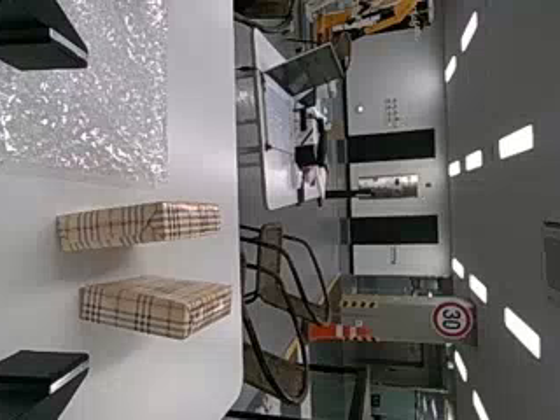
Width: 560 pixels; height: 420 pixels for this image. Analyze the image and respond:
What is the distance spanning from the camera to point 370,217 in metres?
8.907

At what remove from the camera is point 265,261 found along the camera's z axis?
6.629ft

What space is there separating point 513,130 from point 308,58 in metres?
4.712

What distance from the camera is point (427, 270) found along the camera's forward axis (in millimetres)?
8750

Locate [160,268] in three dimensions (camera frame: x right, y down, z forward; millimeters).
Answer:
(-145, 71, 458)

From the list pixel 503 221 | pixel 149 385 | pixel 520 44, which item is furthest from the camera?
pixel 503 221

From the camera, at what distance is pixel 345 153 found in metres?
8.876

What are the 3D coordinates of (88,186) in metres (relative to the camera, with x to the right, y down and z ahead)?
(-0.181, -0.022, 0.354)

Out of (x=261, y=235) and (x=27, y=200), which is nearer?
(x=27, y=200)

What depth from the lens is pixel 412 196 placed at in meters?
8.673

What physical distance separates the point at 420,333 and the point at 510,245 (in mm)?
3157

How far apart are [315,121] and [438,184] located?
25.336ft

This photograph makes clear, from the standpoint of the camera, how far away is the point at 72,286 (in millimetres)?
330

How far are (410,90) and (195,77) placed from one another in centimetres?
880.7

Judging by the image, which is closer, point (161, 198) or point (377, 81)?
point (161, 198)

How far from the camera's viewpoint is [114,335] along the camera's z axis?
1.243 feet

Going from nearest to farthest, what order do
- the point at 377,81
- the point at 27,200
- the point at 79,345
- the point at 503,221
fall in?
1. the point at 27,200
2. the point at 79,345
3. the point at 503,221
4. the point at 377,81

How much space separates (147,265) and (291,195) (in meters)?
1.145

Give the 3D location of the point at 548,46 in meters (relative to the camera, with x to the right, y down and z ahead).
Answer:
(2.730, -1.667, 3.873)

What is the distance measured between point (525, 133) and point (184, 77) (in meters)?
4.976

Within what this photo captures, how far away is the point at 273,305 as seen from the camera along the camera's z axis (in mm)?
2029

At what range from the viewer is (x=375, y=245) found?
8.933 meters

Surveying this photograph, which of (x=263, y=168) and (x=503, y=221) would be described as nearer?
(x=263, y=168)
